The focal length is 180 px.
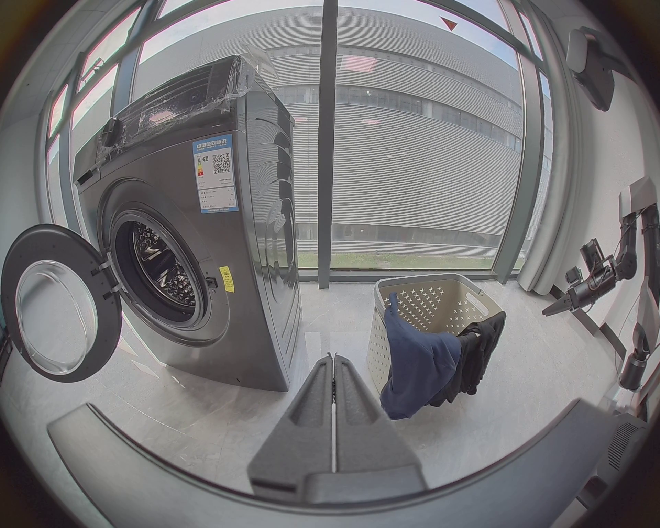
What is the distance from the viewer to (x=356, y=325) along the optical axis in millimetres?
829

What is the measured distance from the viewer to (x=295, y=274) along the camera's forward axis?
0.656 m

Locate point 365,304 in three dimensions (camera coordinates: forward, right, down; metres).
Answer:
(0.965, 0.198, 0.227)

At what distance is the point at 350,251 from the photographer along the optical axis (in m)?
1.158

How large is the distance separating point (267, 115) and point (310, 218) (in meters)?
0.748

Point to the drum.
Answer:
[161,265]

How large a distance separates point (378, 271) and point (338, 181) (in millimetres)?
633

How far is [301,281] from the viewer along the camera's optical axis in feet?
3.784

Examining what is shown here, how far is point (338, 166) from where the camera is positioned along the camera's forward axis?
0.913 meters

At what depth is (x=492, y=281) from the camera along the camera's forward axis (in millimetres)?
1165

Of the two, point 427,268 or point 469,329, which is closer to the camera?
point 469,329

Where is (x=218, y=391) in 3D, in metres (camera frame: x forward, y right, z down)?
(0.495, -0.402, 0.462)

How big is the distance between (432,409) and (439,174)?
1188mm

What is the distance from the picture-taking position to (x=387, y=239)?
112.0cm

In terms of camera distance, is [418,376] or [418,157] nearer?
[418,376]

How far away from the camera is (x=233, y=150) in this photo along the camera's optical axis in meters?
0.199

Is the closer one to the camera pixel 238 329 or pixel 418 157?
pixel 238 329

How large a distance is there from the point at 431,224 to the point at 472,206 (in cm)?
35.1
